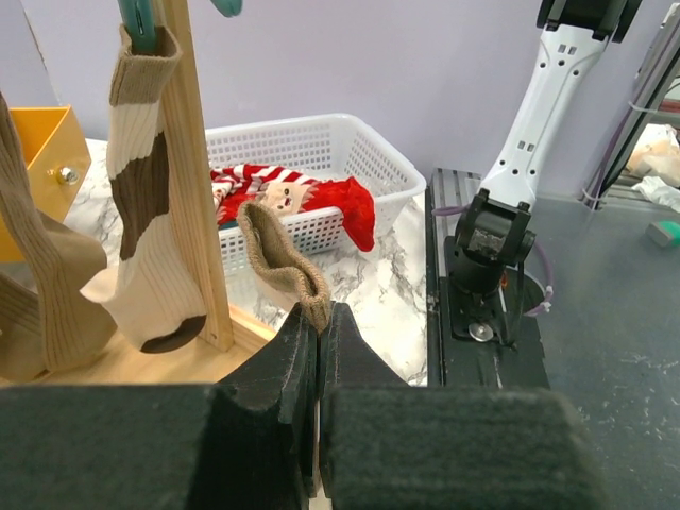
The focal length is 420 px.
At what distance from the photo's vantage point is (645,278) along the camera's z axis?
0.629 m

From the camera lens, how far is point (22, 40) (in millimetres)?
710

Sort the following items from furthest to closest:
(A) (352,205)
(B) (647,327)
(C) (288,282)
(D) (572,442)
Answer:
1. (B) (647,327)
2. (A) (352,205)
3. (C) (288,282)
4. (D) (572,442)

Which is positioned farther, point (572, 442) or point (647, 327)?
point (647, 327)

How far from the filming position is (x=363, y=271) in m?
0.599

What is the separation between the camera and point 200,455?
0.106 feet

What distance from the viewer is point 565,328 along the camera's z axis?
546 millimetres

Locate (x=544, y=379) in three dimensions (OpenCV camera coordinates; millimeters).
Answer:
(235, 140, 483)

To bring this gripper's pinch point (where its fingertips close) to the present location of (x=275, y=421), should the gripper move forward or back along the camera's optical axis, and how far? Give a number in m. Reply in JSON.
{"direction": "back", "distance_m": 0.103}

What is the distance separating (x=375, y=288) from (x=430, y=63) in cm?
39.7

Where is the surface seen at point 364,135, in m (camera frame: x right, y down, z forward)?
(0.036, -0.211, 0.702)

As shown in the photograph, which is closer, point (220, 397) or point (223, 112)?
point (220, 397)

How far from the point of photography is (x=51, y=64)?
76.2 cm

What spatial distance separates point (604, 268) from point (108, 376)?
69.4 cm

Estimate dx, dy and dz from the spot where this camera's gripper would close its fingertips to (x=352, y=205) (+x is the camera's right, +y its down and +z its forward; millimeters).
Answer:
(17, -86, 364)

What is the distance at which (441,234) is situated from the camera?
2.199 feet

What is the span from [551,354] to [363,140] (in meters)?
0.436

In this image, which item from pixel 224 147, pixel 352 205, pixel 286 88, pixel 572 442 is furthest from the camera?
pixel 286 88

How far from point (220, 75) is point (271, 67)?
0.097 m

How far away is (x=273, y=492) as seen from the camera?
61mm

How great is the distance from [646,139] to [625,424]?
65.7 cm

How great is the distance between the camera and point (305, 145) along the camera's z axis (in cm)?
73.2

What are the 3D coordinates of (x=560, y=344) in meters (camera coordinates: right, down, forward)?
(0.276, 0.107, 0.525)

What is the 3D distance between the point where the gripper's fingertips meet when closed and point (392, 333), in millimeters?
385

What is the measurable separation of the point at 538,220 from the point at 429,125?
0.840ft

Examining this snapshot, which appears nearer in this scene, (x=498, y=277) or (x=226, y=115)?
(x=498, y=277)

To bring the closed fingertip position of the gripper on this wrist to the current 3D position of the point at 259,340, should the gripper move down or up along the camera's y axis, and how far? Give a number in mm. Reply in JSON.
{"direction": "down", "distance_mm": 66}
